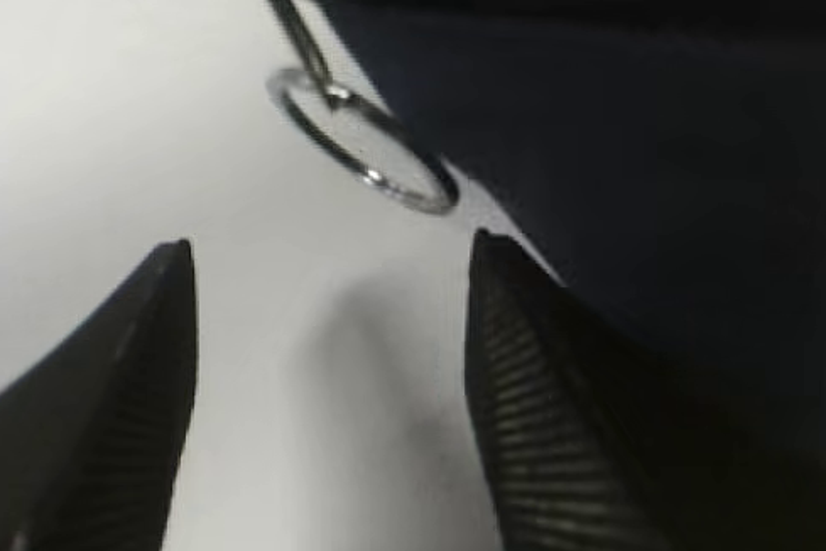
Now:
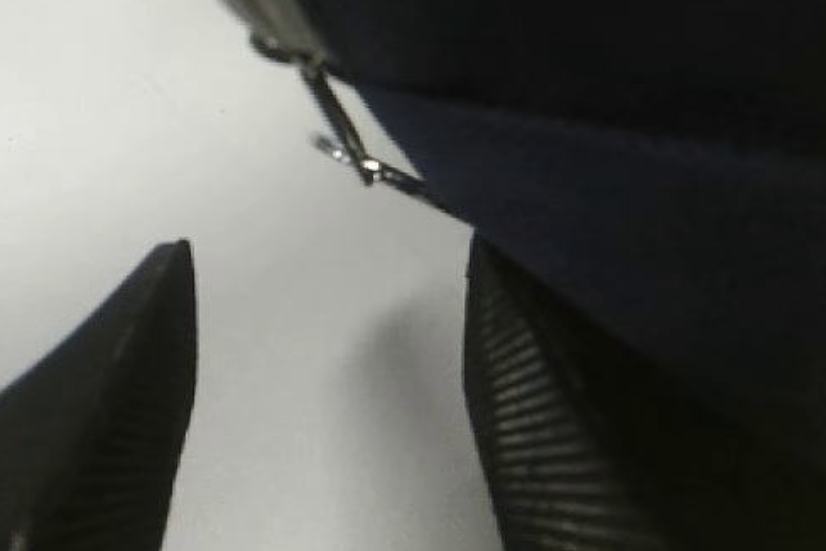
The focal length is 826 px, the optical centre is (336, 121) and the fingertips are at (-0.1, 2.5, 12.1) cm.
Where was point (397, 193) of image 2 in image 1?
[367, 124]
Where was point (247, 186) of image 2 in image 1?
[214, 115]
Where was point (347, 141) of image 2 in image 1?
[310, 63]
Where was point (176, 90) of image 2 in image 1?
[146, 11]
